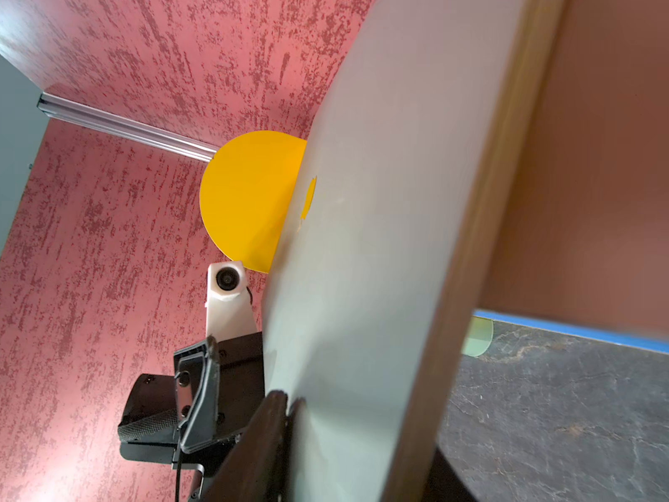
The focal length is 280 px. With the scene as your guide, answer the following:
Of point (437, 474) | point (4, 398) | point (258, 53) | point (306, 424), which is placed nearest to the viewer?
point (437, 474)

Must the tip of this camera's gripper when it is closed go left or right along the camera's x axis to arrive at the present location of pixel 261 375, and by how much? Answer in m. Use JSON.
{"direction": "left", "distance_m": 0.062}

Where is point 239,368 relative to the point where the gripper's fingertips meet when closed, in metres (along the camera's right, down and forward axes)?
(-0.081, 0.044, 0.145)

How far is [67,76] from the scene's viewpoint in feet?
1.631

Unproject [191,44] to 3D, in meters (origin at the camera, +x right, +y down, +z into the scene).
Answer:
(-0.191, -0.258, 0.368)

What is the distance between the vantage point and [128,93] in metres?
0.513

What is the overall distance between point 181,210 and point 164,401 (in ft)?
1.648

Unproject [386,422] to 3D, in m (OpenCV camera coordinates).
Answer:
(0.011, 0.035, 0.063)

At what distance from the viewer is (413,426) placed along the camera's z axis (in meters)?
0.058

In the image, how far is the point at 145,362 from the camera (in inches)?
24.75

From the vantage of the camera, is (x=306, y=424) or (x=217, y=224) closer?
(x=306, y=424)

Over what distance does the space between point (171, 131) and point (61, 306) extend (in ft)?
1.380

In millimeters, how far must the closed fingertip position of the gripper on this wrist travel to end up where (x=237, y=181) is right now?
363

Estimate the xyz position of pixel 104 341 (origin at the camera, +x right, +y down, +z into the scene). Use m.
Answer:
(-0.501, 0.184, 0.608)

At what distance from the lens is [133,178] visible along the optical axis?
64.4cm

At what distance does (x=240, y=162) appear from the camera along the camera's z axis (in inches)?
15.89

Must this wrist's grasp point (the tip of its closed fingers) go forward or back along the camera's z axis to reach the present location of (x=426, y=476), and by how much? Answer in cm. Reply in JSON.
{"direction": "back", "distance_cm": 3.2}

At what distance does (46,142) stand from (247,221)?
569 millimetres

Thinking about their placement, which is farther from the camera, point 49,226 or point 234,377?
point 49,226

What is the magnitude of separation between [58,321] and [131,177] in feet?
1.054

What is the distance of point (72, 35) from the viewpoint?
38.7cm

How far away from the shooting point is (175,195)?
0.670m

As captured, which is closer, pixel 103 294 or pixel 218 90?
pixel 218 90

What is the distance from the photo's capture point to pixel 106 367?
1.989 ft

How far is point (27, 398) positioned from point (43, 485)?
0.164m

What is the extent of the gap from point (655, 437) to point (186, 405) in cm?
48.2

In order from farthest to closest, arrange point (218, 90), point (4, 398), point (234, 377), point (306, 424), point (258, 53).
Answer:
point (4, 398), point (218, 90), point (258, 53), point (234, 377), point (306, 424)
